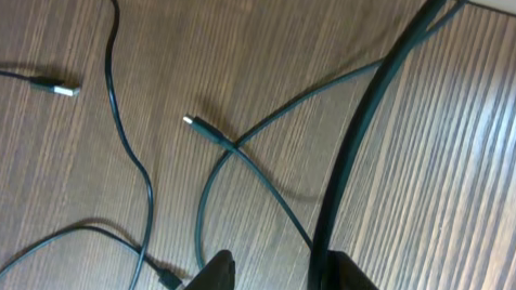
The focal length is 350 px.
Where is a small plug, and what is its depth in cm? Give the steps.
Location: (50, 84)
Opposite edges: (29, 79), (78, 91)
Apparent span = √((78 − 29)² + (91 − 79)²) = 50 px
True span ≈ 3.8 cm
Distance = focal length × true span / apparent span = 350 × 3.8 / 50 = 26.6 cm
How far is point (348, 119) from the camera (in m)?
0.262
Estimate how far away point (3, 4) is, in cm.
25.0
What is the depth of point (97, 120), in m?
0.258
